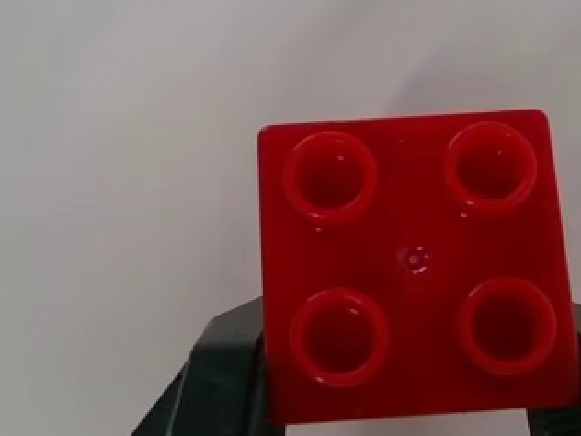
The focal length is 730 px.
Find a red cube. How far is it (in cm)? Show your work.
Pixel: (414, 267)
Edge pixels: (264, 275), (565, 256)
Apparent size = √((565 - 264)² + (275 - 256)²) = 302 px
Actual size ≈ 3.3 cm
Depth = focal length · actual size / apparent size = 730 · 3.3 / 302 = 8.0 cm
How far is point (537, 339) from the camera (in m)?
0.075
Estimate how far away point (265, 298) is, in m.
0.078
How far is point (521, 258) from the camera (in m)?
0.078
